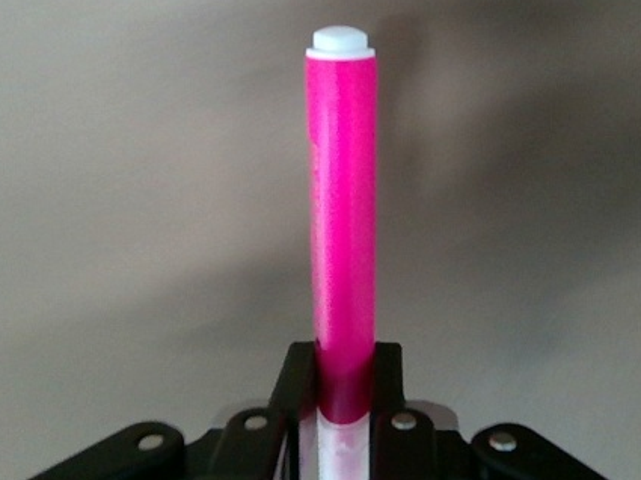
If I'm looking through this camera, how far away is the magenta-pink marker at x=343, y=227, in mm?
128 mm
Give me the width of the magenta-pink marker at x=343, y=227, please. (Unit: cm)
1.4 cm
